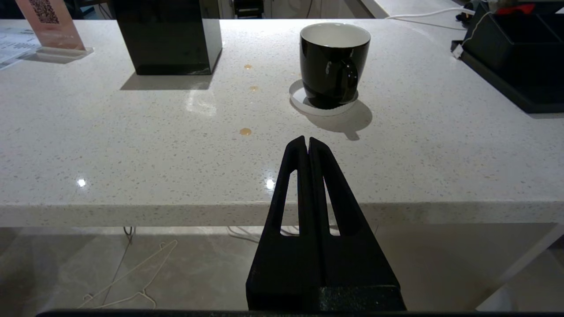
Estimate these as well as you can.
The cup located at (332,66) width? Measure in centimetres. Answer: 8.3
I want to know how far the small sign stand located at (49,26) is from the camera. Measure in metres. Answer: 0.536
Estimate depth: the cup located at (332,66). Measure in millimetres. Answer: 351
